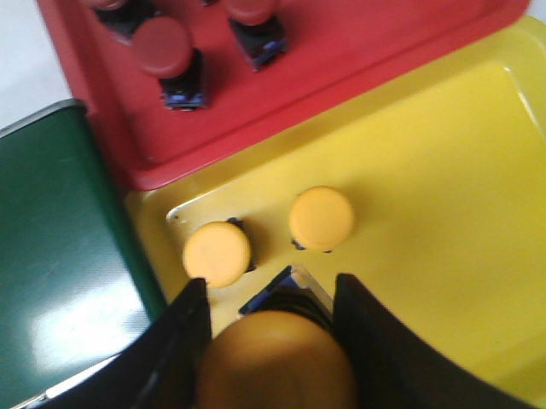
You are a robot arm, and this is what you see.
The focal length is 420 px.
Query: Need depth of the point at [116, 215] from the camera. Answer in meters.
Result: Approximately 0.256 m.
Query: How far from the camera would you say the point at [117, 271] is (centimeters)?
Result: That's 25.1 cm.
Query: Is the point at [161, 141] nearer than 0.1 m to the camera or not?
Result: No.
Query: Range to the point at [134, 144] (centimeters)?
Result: The point at [134, 144] sits about 32.0 cm away.
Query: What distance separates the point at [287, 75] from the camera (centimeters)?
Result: The depth is 32.5 cm.
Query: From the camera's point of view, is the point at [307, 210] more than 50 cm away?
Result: No.
